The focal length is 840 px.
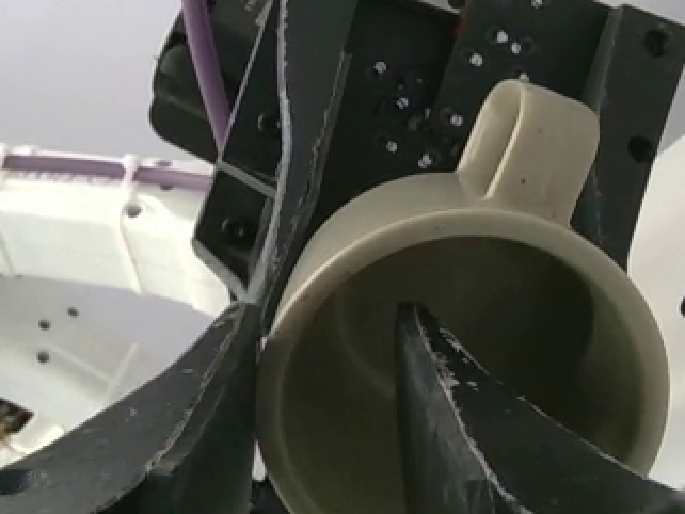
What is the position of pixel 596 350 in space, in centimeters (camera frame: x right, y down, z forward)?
(4.7, 1.7, 15.7)

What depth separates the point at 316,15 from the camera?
0.668ft

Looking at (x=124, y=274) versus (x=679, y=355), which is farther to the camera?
(x=679, y=355)

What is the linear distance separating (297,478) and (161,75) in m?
0.217

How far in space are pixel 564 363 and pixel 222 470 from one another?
89 mm

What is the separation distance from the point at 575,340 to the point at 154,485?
0.369ft

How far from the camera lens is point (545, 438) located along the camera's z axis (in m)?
0.089

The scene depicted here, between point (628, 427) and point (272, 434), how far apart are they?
0.061 m

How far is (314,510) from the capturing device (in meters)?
0.142

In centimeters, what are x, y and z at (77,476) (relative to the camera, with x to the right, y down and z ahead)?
(-2.4, 2.0, 7.6)

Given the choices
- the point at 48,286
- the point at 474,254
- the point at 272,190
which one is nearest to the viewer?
the point at 474,254

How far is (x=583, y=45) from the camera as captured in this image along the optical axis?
0.230 meters

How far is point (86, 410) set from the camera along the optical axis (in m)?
0.493

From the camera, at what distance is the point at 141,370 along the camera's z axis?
20.65 inches

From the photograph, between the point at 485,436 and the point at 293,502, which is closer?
the point at 485,436

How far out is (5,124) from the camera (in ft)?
2.448

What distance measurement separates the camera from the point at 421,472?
11.2cm

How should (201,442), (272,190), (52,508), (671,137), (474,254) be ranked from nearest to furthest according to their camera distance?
(52,508) → (201,442) → (474,254) → (272,190) → (671,137)

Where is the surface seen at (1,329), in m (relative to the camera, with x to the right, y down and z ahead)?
(-0.189, 0.040, 0.466)

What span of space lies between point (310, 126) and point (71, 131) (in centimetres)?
61.3

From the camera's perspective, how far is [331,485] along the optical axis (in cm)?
14.7

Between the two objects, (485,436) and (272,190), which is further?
(272,190)
